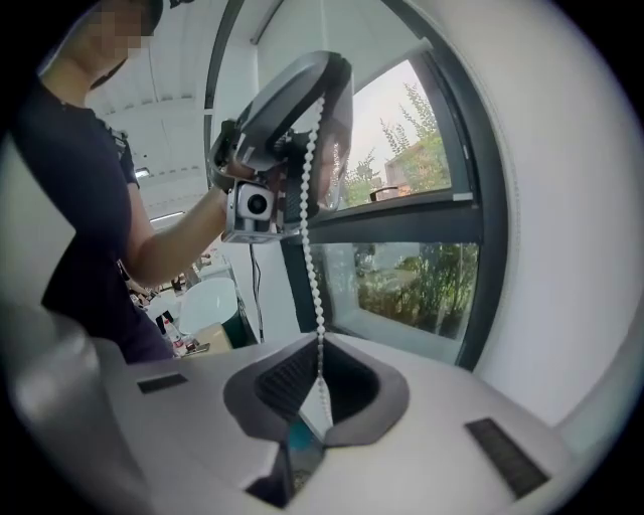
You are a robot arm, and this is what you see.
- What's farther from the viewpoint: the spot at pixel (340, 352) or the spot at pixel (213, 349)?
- Seen from the camera, of the spot at pixel (340, 352) and the spot at pixel (213, 349) the further one is the spot at pixel (213, 349).
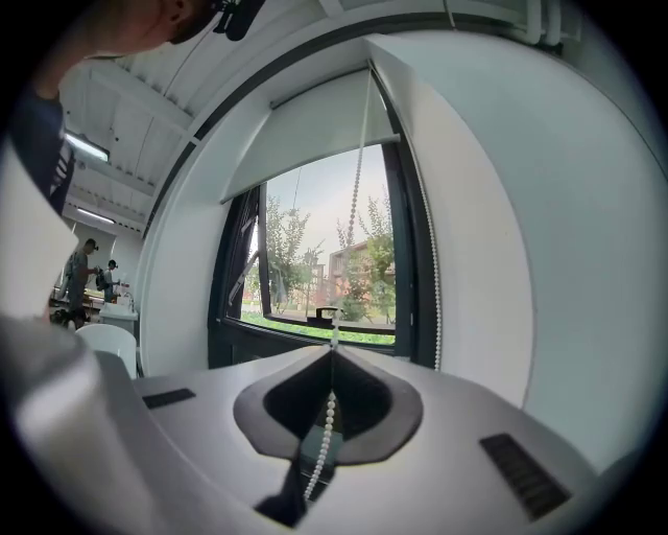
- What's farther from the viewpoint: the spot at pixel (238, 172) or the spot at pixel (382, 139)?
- Seen from the camera, of the spot at pixel (238, 172) and the spot at pixel (382, 139) the further one is the spot at pixel (238, 172).
